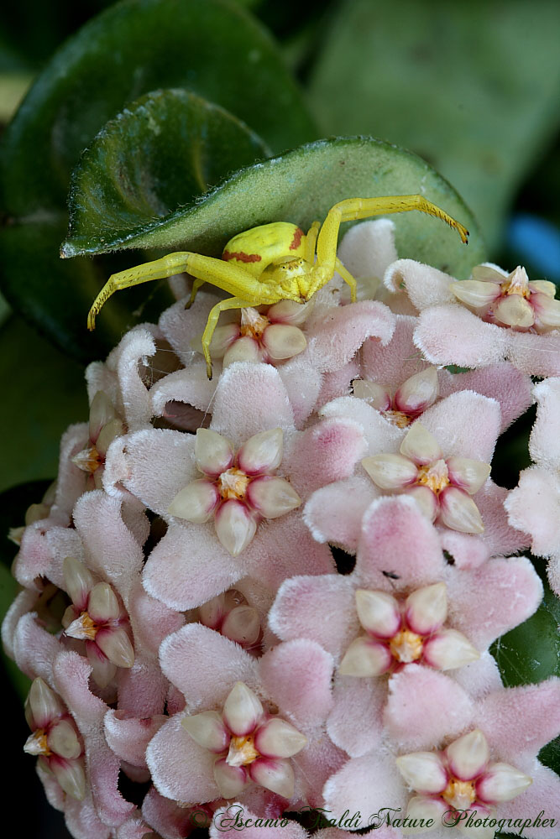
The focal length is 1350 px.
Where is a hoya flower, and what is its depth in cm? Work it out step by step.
Position in the image: (405, 626)
Endpoints: (329, 716), (483, 555)
Apparent span = sqrt((483 - 329)**2 + (716 - 555)**2) = 223 px
Real span ~ 1.2 cm
Distance from the camera = focal length * real span / apparent span = 1350 * 1.2 / 223 = 7.3 cm
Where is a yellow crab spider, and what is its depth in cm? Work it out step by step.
Position in the image: (269, 259)
Endpoints: (87, 316), (443, 212)
Apparent span = sqrt((443 - 87)**2 + (316 - 212)**2) = 371 px
Real span ~ 2.3 cm
Distance from the camera = focal length * real span / apparent span = 1350 * 2.3 / 371 = 8.4 cm
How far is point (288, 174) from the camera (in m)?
0.081
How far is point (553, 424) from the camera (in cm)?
7.5
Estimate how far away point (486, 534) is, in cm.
7.4
